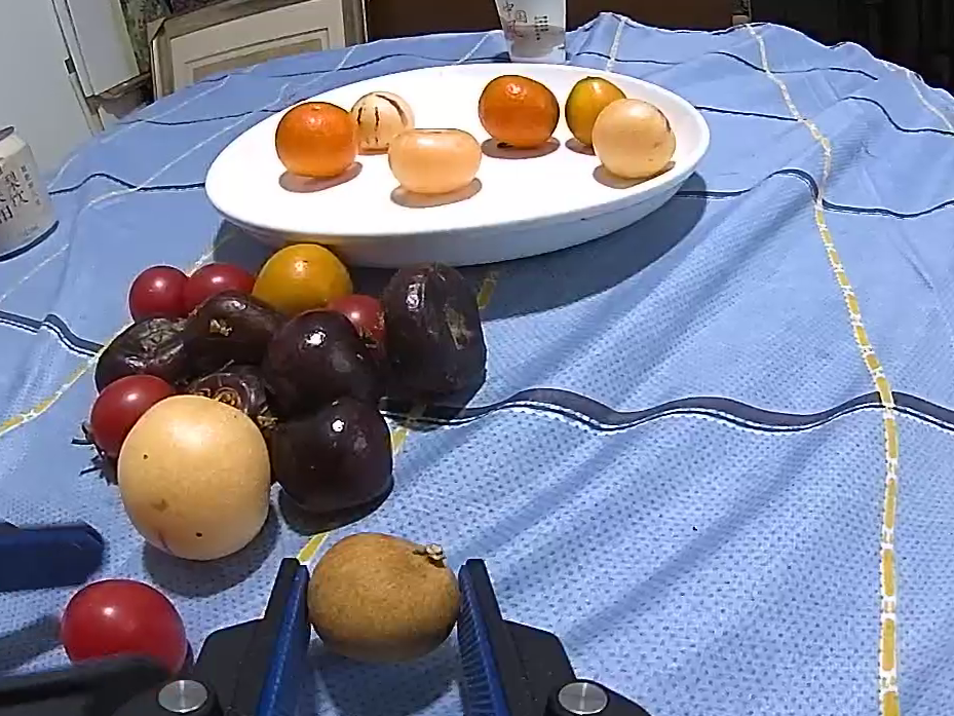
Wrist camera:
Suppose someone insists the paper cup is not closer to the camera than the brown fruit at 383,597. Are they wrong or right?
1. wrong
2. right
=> 2.
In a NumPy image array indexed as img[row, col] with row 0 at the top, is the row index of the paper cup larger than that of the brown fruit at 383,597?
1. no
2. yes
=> 1.
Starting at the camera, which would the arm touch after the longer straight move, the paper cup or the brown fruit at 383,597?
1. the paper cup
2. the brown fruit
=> 1.
